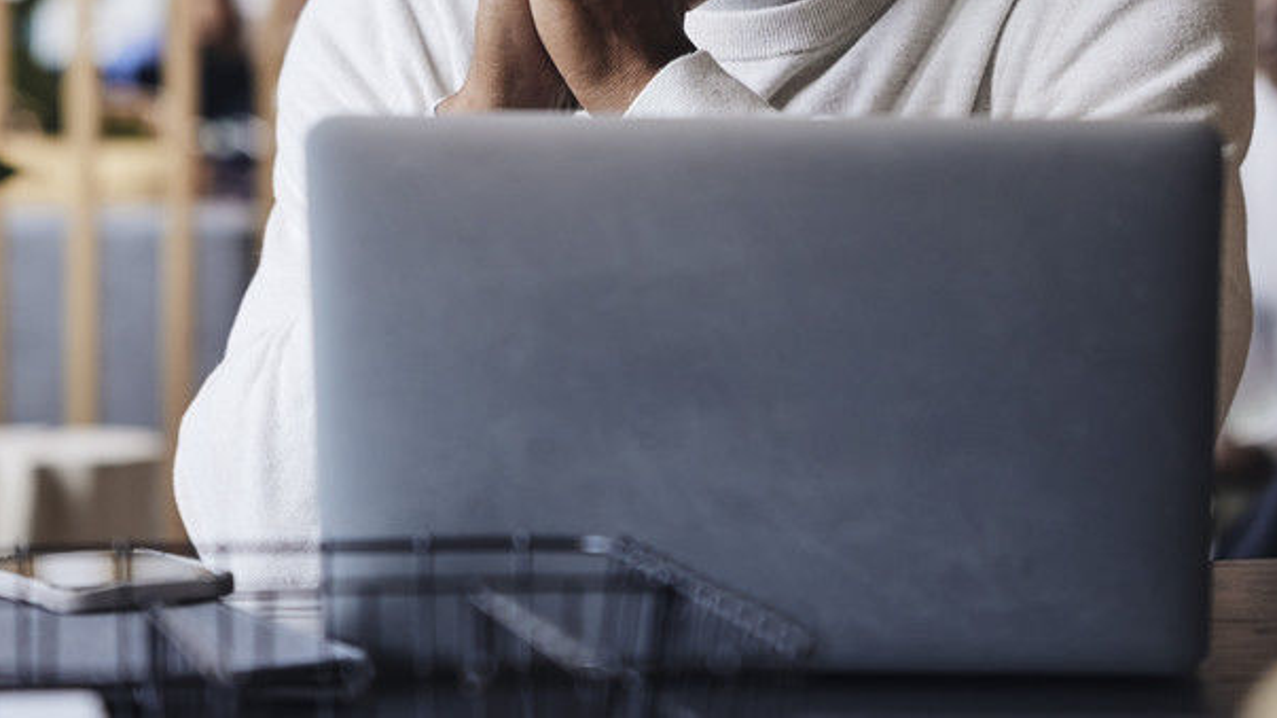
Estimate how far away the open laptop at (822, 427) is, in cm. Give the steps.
Edge pixels: (315, 393), (1220, 399)
True size ~ 34.5 cm
Apparent size = sqrt((1220 - 315)**2 + (399 - 393)**2) = 905 px
Focal length ~ 5690 px
Depth = focal length * true size / apparent size = 5690 * 34.5 / 905 = 216.9 cm
